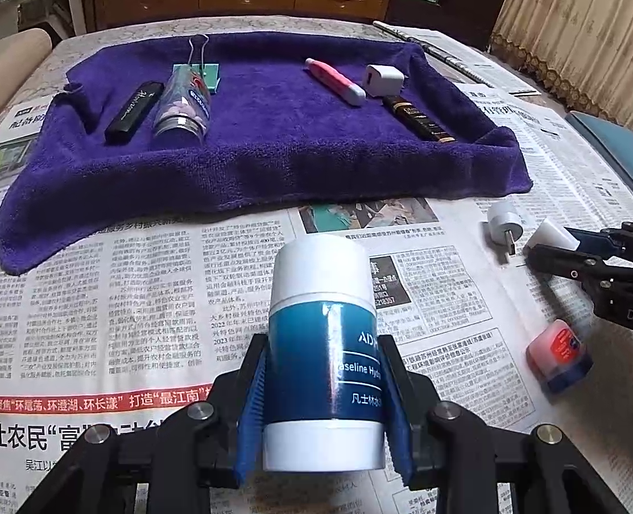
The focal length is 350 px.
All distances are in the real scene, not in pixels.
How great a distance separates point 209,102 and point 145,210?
0.104 metres

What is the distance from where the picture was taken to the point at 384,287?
0.175 metres

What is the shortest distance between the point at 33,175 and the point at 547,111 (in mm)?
622

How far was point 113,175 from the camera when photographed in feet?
0.493

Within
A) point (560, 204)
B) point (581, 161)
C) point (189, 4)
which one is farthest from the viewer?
point (189, 4)

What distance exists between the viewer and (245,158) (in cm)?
16.8

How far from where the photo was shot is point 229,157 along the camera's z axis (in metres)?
0.165

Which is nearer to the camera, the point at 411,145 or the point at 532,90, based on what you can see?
the point at 411,145

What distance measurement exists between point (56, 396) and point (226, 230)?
120mm

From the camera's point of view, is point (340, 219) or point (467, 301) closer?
point (467, 301)

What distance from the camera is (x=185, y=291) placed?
15.3cm

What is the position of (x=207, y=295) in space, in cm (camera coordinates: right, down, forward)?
(-5.0, 1.8, 15.4)

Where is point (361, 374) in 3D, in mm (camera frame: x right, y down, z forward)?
(12, 32, 91)

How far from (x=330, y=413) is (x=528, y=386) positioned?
0.129 meters

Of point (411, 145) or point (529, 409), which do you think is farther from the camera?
point (411, 145)

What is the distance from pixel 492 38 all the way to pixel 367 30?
8.539 feet

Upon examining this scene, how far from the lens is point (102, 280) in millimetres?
148

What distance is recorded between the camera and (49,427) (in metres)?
0.101

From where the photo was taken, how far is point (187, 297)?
0.498 feet

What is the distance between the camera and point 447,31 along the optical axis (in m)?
2.095

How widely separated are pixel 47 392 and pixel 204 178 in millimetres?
127

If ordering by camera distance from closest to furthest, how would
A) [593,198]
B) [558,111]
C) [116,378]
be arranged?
[116,378]
[593,198]
[558,111]

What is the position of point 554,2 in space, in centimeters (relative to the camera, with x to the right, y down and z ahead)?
(169.0, -181.9, 154.2)
